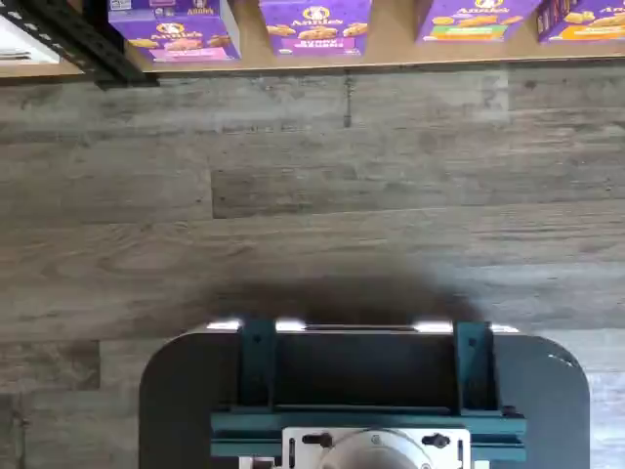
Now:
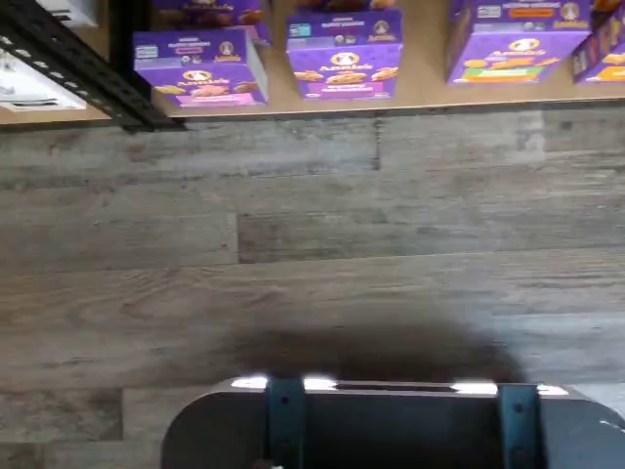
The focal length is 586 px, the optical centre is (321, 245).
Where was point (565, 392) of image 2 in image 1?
[517, 330]
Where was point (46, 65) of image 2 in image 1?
[20, 16]
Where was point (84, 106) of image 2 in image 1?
[57, 61]
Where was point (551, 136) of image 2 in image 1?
[515, 95]
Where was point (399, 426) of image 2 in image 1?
[364, 362]
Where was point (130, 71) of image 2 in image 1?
[105, 24]
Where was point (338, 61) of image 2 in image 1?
[310, 15]
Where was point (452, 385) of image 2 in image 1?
[413, 325]
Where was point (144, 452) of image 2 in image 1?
[122, 400]
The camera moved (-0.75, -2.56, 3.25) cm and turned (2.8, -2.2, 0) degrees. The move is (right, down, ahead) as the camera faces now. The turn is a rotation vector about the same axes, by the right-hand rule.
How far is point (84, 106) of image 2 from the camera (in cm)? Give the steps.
Same point in image 1: (57, 61)
Lens distortion: small
Corrected for the turn = (57, 61) rotated by (-2.8, 2.2, 0) degrees = (87, 95)
Parallax in y = 95 - 106 = -11 px
Pixels from centre = 95 - 245 = -150 px
Depth = (focal length * move down - pixels from centre * move ahead) / parallax = (586 * (-2.56) - (-150) * 3.25) / (-11) = (-1500.16 - (-487.5)) / (-11) = -1012.66 / (-11) = 92.1 cm
